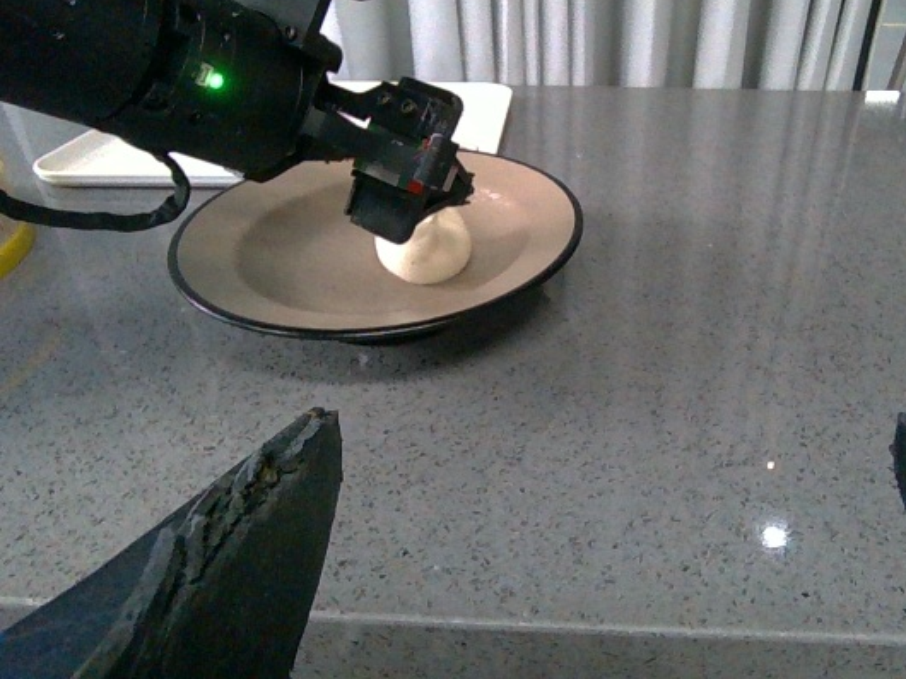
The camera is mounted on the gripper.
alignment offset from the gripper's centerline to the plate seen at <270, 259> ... 6 in left, 4 in down
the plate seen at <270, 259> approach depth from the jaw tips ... 10 in
